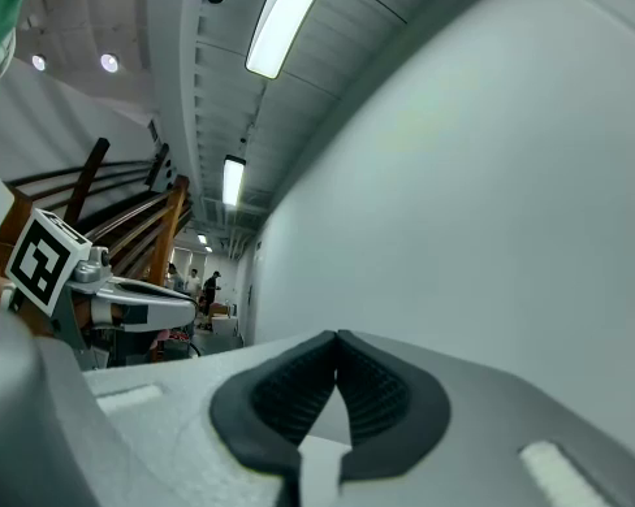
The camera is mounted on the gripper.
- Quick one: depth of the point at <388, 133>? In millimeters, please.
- It's 686 mm away.
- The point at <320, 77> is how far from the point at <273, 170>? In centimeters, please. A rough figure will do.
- Roughly 142 cm in a straight line.
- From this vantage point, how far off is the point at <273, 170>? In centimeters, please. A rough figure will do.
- Depth: 238 cm.
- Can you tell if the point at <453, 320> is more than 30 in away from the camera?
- Nope.
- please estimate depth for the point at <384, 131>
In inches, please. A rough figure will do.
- Close to 28 in.
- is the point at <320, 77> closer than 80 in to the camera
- Yep.
